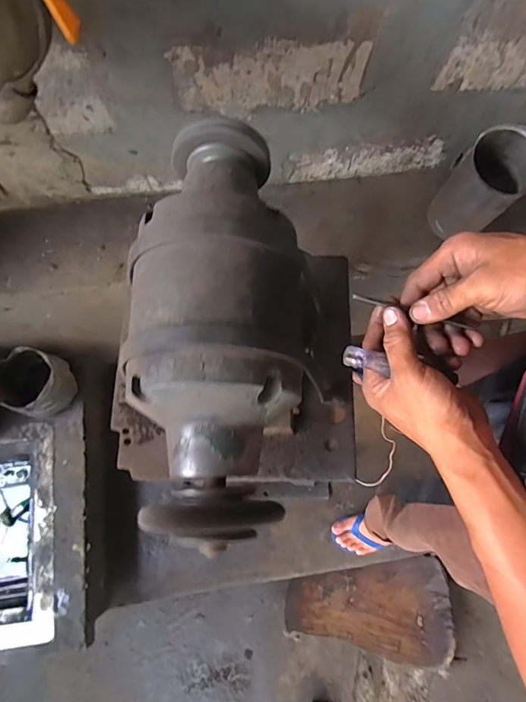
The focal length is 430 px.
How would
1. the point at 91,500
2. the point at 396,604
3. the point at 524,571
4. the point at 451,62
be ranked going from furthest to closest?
1. the point at 396,604
2. the point at 91,500
3. the point at 451,62
4. the point at 524,571

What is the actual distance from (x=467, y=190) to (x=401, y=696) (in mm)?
1453

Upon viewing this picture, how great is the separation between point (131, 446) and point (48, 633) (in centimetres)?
83.3

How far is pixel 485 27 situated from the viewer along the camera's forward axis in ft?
2.076

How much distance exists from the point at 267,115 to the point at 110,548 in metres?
1.092

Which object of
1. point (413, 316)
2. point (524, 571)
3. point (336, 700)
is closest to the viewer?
point (524, 571)

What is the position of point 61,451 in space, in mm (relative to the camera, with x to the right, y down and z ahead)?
(-544, 272, 1168)

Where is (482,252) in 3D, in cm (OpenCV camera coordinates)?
(16.7, -7.4, 31.9)

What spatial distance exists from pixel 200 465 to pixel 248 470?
4.2 cm

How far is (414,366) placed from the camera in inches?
13.07

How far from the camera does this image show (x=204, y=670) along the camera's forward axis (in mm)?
1832

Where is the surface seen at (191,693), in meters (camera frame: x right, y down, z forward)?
(-0.308, 1.473, 1.808)

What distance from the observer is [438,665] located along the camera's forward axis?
108.0 centimetres

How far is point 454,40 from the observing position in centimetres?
64.8

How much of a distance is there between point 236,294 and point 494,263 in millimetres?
195

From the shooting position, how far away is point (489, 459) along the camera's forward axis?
0.317 meters

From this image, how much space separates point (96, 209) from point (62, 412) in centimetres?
59.2

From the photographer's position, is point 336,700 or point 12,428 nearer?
point 12,428

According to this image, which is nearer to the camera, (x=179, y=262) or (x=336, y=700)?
(x=179, y=262)

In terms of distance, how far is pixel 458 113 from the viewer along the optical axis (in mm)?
780

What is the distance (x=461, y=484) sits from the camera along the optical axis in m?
0.317

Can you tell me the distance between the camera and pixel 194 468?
34.2cm

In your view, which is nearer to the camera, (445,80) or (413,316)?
(413,316)
